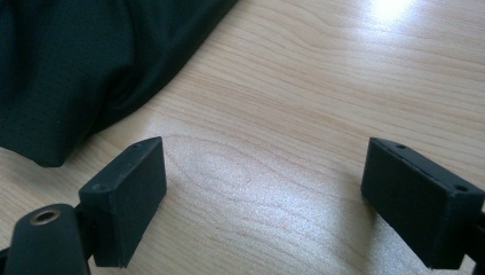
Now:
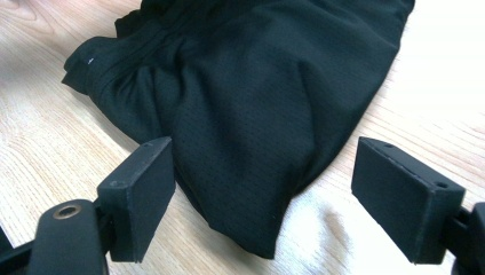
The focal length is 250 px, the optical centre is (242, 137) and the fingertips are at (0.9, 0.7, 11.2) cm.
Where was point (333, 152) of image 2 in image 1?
[163, 74]
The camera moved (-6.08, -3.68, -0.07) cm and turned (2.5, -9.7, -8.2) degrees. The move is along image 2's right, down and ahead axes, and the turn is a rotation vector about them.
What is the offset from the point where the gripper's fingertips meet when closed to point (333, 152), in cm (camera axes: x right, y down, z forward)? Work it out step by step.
In image 1: (163, 74)
Lens distortion: small
With the camera's turn undone = (163, 74) rotated by (-2.5, 9.7, 8.2) degrees = (216, 80)
Shift in x = 216 - 333 = -117 px
Pixels from centre = 216 - 242 = -26 px
Depth = (focal length * move right - pixels from centre * move ahead) / shift = (250 * (-6.08) - (-26) * (-0.07)) / (-117) = (-1520 - 1.82) / (-117) = -1521.82 / (-117) = 13.0 cm
Right of the camera = (x - centre x) * depth / focal length = (333 - 242) * 13.0 / 250 = 4.7 cm
Down from the camera = (y - centre y) * depth / focal length = (152 - 137) * 13.0 / 250 = 0.8 cm
Offset = (right, down, depth) - fingertips = (4.7, 0.8, 13.0) - (0.9, 0.7, 11.2) = (3.8, 0.1, 1.8) cm
Between the fingers? no
